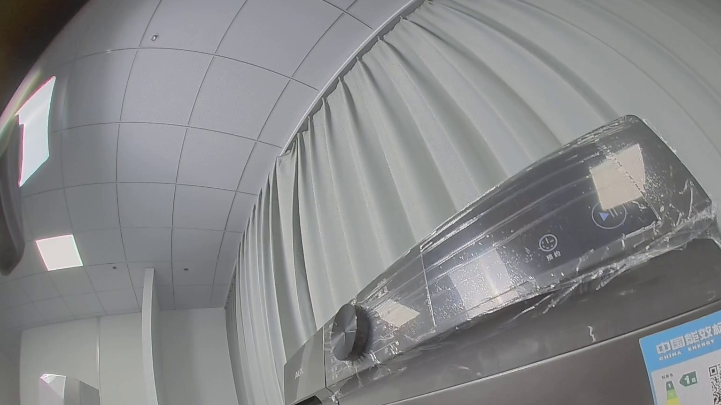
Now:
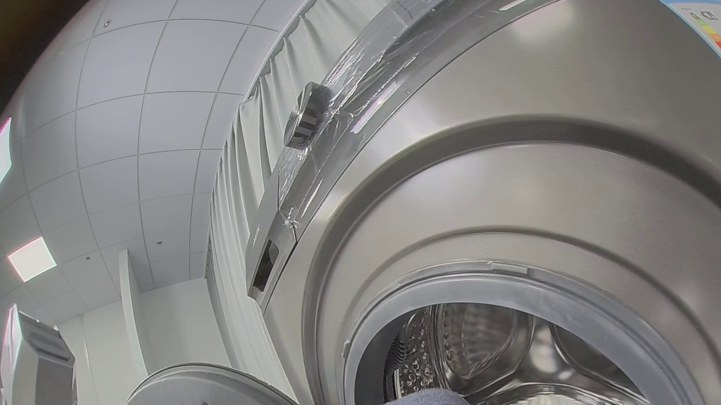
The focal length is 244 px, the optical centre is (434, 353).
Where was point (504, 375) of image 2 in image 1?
out of view
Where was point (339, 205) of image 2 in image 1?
out of view
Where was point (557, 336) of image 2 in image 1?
out of view
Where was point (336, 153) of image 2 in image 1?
[376, 386]
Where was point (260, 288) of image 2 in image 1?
out of view
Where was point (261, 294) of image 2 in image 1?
out of view
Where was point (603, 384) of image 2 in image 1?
out of view
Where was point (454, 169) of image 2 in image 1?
out of view
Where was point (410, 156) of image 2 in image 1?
out of view
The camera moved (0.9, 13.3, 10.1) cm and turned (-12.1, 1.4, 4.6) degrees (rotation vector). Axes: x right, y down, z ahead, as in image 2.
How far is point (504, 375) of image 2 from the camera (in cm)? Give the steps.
Match in image 1: out of view, so can't triangulate
Estimated depth: about 46.7 cm
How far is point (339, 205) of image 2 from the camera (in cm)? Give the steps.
Match in image 1: out of view, so can't triangulate
Estimated depth: about 15.5 cm
